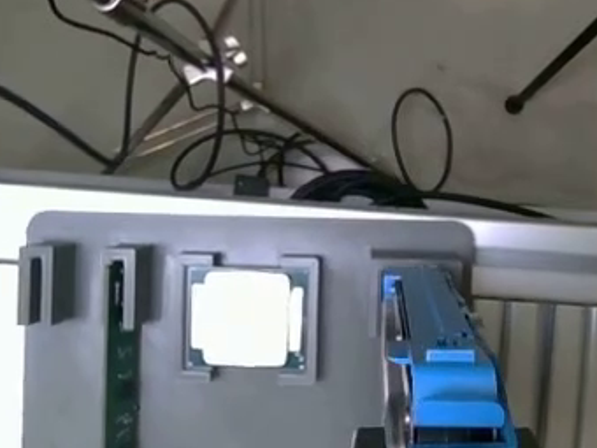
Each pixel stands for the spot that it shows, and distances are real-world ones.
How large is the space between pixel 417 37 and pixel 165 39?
620 mm

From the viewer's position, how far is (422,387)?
0.399 feet

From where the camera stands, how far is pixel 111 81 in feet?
3.944

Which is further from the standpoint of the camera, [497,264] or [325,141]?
[325,141]

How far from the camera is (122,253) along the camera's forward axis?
1.023ft

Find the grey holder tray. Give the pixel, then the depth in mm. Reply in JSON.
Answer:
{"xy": [332, 289], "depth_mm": 323}

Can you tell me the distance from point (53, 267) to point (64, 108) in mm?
960

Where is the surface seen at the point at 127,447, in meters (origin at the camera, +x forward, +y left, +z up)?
(0.332, 0.077, -0.101)

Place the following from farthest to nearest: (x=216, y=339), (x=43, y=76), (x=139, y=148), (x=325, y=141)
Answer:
(x=43, y=76) > (x=139, y=148) > (x=325, y=141) > (x=216, y=339)

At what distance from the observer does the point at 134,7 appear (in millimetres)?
537

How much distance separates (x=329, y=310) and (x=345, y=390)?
3.8 cm

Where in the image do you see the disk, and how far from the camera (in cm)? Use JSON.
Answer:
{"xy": [439, 362], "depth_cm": 12.6}

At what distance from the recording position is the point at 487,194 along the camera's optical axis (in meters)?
1.149

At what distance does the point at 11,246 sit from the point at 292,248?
5.26 inches

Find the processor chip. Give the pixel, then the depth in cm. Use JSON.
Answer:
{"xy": [248, 318], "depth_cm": 31.6}

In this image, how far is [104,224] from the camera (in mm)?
335

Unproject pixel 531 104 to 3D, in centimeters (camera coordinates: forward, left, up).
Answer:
(113.6, -39.8, 20.4)

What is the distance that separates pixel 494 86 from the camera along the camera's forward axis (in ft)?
3.743

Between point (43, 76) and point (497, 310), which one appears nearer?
point (497, 310)

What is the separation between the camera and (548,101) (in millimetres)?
1133
